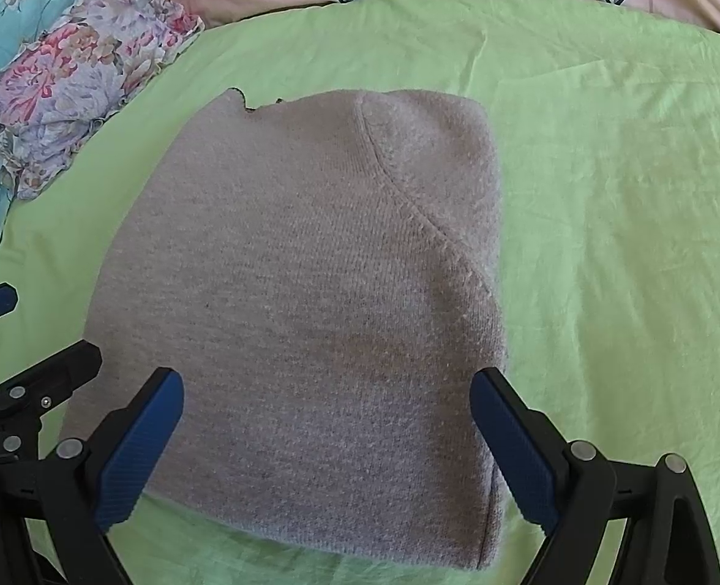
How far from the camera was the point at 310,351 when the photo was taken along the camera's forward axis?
15.0 cm

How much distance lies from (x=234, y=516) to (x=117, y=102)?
62.3 cm

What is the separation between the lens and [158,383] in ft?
0.315

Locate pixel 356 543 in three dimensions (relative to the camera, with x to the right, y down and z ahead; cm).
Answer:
(0.1, 9.2, 11.8)

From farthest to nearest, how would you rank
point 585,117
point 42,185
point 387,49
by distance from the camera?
point 42,185 → point 387,49 → point 585,117

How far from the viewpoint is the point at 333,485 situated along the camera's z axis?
0.129 m

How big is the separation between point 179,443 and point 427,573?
0.404 feet

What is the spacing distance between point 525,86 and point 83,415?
1.348 ft

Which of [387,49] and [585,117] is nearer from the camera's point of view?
[585,117]

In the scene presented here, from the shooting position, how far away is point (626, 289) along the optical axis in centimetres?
18.3

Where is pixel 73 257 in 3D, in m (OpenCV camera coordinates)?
(-0.271, -0.029, 0.284)

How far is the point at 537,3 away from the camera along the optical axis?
31.8 cm

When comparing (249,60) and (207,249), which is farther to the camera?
(249,60)

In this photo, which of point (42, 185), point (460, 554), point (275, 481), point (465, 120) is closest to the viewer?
point (460, 554)

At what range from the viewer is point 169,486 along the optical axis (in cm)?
13.7

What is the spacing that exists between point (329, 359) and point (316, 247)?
0.050m

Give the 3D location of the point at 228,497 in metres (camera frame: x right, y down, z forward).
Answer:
(-0.051, 0.083, 0.130)

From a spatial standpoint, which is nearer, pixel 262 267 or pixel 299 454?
pixel 299 454

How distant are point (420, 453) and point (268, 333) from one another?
0.078 meters

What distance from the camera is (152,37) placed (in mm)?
462

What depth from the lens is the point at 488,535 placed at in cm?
10.9

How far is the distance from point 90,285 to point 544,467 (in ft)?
1.051

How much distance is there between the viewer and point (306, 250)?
6.52 inches
